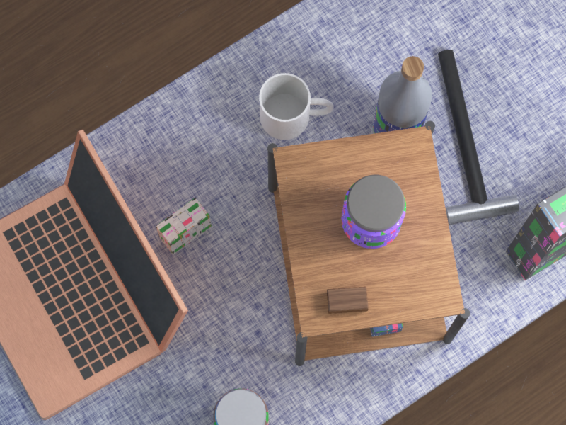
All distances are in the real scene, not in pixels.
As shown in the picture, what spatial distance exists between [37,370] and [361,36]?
730mm

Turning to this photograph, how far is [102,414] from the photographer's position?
2.147 metres

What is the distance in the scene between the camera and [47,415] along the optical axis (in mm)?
2134

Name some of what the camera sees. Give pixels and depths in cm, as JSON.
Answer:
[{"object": "bottle", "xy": [403, 98], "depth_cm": 204.0}, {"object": "box", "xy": [184, 226], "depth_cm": 215.0}]

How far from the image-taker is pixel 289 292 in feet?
7.185

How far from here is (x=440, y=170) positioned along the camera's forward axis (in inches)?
88.49

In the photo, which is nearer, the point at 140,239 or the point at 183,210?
the point at 140,239

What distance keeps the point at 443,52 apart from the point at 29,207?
0.691 m

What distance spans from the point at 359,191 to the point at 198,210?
0.330 metres

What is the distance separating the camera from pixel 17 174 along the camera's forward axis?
10.573 feet

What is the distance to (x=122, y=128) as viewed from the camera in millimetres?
2263

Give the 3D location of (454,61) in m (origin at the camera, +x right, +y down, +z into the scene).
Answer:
(0.271, -0.237, 2.271)

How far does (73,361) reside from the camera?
215.5cm

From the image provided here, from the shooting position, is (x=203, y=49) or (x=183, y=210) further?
(x=203, y=49)

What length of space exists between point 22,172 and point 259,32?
1.087m

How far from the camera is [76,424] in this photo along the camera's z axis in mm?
2143

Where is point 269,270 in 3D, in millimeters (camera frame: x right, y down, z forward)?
(-20, 88, 2205)

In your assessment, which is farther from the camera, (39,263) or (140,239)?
(39,263)
